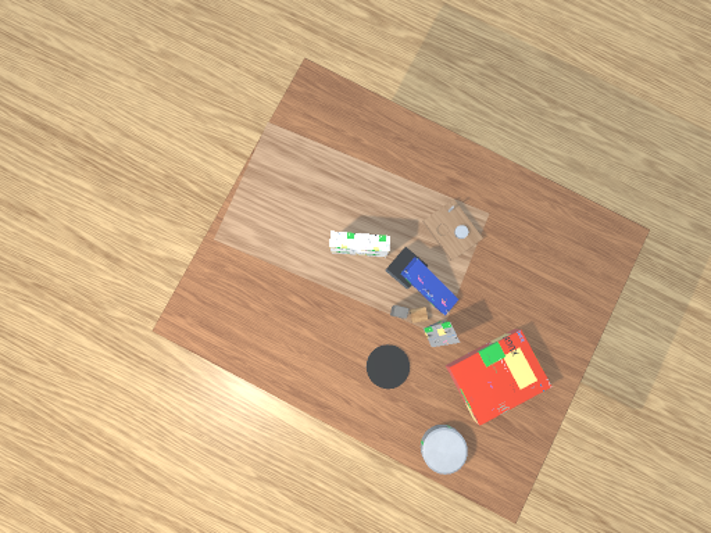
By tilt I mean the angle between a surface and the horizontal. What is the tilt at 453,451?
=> 0°
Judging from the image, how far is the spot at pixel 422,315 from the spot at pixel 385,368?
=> 13 cm
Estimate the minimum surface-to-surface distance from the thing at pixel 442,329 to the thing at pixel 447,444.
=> 15 cm
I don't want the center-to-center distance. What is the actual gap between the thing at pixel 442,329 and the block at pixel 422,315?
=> 1 cm
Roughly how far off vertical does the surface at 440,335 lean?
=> 20°
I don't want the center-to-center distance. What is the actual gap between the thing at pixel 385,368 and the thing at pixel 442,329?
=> 5 cm
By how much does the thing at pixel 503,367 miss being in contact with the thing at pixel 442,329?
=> 4 cm
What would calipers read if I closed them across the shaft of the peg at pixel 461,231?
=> 3 cm
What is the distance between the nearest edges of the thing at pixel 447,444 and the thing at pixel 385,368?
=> 10 cm
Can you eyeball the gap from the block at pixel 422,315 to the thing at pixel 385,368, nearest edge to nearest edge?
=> 5 cm
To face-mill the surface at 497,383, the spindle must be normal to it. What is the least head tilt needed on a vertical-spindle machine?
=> 0°
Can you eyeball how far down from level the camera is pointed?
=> 84°
